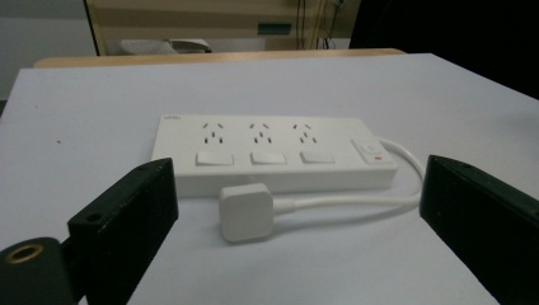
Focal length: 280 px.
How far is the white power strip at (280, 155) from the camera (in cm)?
24.8
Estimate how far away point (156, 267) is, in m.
0.173
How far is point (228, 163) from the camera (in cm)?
22.0
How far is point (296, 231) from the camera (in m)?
0.209
